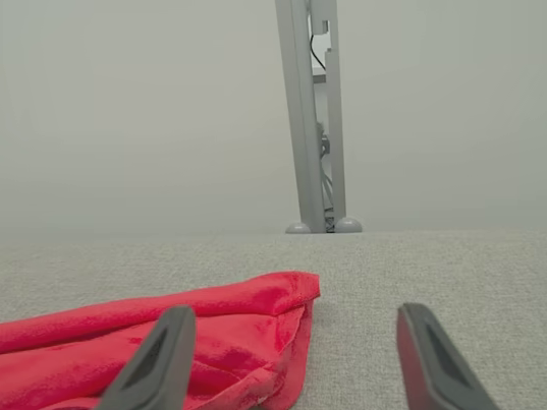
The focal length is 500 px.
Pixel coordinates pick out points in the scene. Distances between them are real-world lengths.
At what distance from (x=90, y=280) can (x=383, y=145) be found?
0.437 metres

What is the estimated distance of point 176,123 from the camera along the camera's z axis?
71.4cm

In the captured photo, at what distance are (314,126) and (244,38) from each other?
0.457ft

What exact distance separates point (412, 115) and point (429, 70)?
57 mm

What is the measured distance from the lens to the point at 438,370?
84mm

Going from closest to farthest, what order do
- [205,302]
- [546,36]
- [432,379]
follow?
1. [432,379]
2. [205,302]
3. [546,36]

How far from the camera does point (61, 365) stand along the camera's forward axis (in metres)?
0.197

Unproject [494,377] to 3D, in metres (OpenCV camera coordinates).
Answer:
(0.112, 0.087, 0.241)

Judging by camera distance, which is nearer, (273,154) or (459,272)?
(459,272)

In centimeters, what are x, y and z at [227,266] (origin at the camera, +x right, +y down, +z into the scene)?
(-3.6, 4.7, 38.7)

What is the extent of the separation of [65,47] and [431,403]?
2.385 feet

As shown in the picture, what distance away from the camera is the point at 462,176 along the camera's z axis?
0.682 meters

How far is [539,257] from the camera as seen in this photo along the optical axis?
13.91 inches

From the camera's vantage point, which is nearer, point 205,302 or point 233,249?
point 205,302

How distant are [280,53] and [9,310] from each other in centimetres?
44.8

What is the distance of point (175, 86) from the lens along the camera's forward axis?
69.6 centimetres

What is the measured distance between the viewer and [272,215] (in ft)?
2.448

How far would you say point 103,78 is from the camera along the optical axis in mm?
707

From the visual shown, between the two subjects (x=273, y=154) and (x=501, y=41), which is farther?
(x=273, y=154)

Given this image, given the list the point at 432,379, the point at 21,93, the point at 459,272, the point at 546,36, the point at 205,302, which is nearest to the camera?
the point at 432,379

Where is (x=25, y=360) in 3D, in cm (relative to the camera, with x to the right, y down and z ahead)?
(-10.1, 6.3, 20.1)

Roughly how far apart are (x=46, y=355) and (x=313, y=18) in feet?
1.793

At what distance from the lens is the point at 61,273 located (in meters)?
0.408
